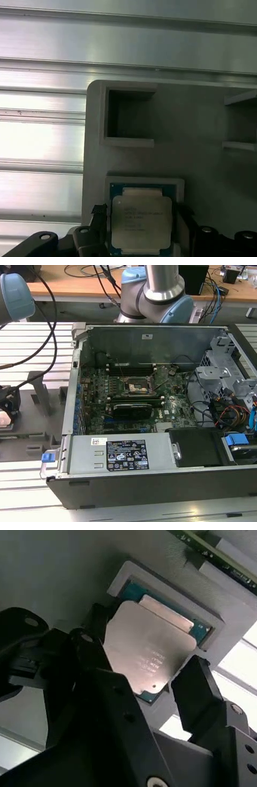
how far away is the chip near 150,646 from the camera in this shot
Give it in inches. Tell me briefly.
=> The chip near 150,646 sits about 5.6 inches away.
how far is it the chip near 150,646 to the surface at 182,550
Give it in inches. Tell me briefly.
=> I'd say 1.9 inches.
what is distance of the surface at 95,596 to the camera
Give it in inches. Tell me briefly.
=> About 5.9 inches.
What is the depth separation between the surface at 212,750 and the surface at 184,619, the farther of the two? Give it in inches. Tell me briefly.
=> Roughly 1.8 inches.
